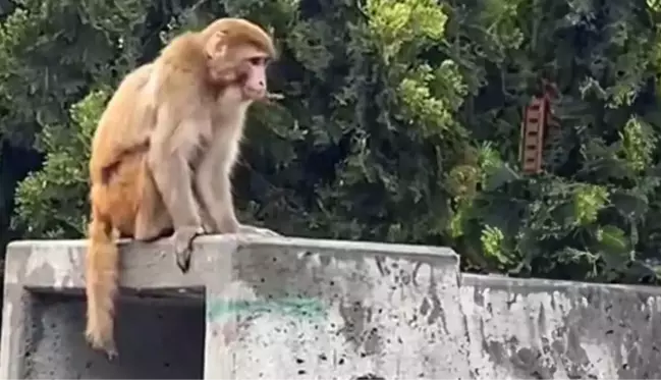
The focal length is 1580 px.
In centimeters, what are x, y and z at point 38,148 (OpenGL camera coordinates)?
(-178, 25, -966)

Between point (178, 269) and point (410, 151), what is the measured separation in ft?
14.5

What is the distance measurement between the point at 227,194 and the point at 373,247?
1055 mm

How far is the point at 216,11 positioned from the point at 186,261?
4483 mm

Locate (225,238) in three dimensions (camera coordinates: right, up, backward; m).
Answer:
(-0.32, -0.15, -4.82)

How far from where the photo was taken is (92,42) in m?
9.49

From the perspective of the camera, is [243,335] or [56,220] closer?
[243,335]

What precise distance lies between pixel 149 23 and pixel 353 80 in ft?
4.31

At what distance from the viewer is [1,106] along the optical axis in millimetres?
9828

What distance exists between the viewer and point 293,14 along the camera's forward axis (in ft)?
30.5

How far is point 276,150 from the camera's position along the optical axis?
364 inches

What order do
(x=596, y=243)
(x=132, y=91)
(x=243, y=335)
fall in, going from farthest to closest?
(x=596, y=243) → (x=132, y=91) → (x=243, y=335)

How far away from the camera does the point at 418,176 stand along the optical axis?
9.39 m

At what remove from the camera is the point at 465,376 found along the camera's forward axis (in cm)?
517

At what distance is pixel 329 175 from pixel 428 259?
14.9 ft

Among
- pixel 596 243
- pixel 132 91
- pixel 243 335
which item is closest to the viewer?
pixel 243 335

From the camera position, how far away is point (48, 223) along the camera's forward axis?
939cm

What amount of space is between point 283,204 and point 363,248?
4.53 m

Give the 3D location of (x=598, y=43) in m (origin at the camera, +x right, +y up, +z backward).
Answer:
(1.63, 0.89, -9.62)

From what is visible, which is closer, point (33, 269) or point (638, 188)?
point (33, 269)

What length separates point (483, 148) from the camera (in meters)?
9.73

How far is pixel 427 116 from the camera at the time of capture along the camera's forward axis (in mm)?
9148

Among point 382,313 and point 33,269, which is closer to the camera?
point 382,313
